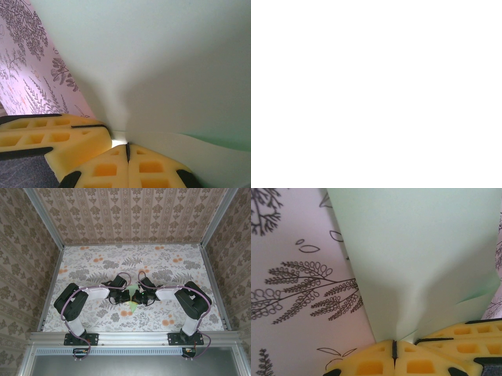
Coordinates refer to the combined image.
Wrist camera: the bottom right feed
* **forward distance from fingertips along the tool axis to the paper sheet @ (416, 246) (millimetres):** 11
